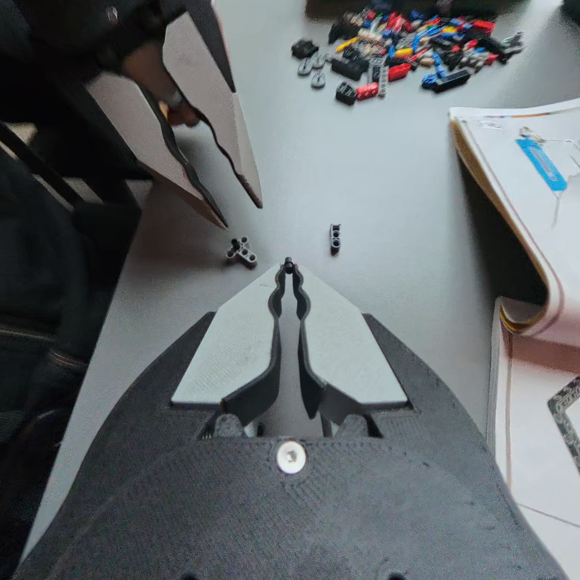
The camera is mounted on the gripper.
> hey which is further back, the pale grey table at pixel x=376, y=188 or point x=288, y=541
[a] the pale grey table at pixel x=376, y=188
[b] point x=288, y=541
[a] the pale grey table at pixel x=376, y=188
> hey which is further back, point x=546, y=16 or the open instruction booklet at pixel x=517, y=194
[a] point x=546, y=16
[b] the open instruction booklet at pixel x=517, y=194
[a] point x=546, y=16
> hey which is further back, point x=34, y=316 or point x=579, y=21
[a] point x=34, y=316
[b] point x=579, y=21
[b] point x=579, y=21
> hey which is further back, point x=20, y=3 or point x=114, y=213
[a] point x=20, y=3
[b] point x=114, y=213
[b] point x=114, y=213
> hey which is further back, point x=490, y=528 or the short dark beam at pixel x=335, y=239
[a] the short dark beam at pixel x=335, y=239
[b] point x=490, y=528
[a] the short dark beam at pixel x=335, y=239
